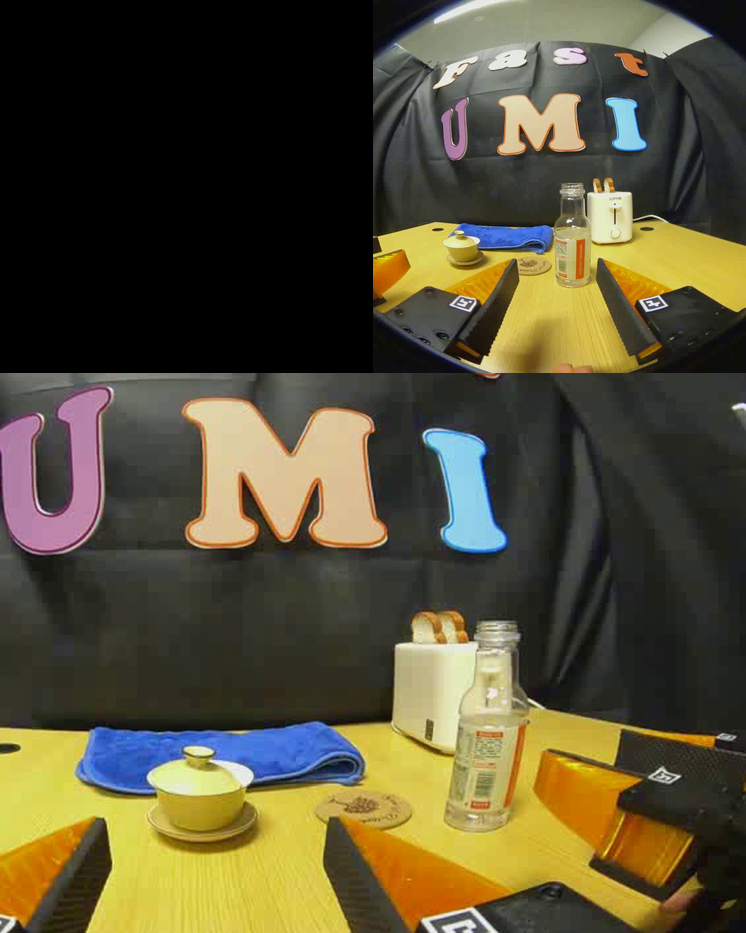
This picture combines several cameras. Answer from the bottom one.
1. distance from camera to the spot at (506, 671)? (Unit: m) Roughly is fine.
0.34 m
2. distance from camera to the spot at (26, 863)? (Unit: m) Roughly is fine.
0.07 m
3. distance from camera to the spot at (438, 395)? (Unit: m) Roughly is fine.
0.78 m
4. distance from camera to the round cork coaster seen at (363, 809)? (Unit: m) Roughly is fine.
0.38 m
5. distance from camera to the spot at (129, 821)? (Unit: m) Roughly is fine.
0.30 m
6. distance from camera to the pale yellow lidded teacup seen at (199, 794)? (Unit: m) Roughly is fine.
0.28 m
